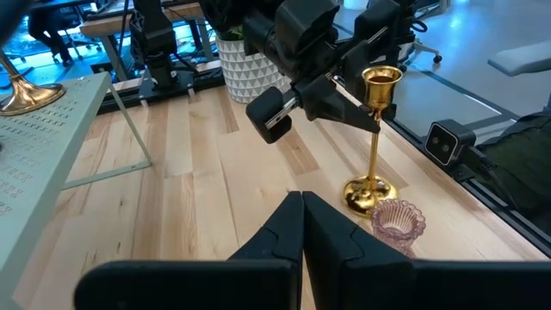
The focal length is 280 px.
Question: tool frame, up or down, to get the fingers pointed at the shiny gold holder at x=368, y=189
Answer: down

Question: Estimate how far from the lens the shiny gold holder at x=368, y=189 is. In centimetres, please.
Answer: 32.8

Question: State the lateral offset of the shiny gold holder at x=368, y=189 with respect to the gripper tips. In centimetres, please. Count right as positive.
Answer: 9.6

